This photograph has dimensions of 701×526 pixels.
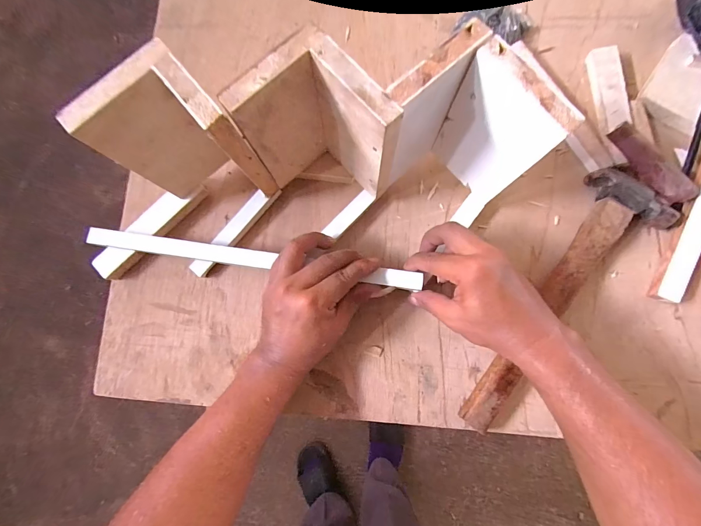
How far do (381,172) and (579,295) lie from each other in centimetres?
25.4

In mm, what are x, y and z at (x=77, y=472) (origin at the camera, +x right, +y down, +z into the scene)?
(-879, 674, 1066)

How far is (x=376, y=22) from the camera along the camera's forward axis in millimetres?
415

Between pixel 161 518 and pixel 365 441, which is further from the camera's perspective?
pixel 365 441

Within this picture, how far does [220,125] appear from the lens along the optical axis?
234 mm

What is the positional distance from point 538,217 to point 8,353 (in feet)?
4.365

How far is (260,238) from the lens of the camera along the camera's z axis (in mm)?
384

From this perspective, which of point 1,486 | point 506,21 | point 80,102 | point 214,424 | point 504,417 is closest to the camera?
point 80,102

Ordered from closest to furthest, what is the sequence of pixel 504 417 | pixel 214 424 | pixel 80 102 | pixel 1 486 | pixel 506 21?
pixel 80 102, pixel 214 424, pixel 504 417, pixel 506 21, pixel 1 486

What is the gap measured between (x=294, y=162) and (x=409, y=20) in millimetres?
249

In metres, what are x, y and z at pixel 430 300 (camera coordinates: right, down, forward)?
(0.080, 0.038, 0.331)

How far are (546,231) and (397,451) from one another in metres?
0.846

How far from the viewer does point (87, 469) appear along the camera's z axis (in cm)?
107.5

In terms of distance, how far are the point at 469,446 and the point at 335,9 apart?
1.121 m

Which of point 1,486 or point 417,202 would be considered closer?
point 417,202

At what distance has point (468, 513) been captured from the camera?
0.982m

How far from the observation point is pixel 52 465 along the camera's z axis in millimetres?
1023

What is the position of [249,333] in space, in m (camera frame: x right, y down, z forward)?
(-0.114, 0.079, 0.372)

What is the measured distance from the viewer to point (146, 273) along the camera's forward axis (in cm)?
38.5

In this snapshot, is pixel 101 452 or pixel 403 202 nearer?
pixel 403 202

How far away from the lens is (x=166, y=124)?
28.3 cm

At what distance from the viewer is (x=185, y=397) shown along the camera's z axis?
1.189 ft

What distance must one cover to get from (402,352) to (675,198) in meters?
0.328
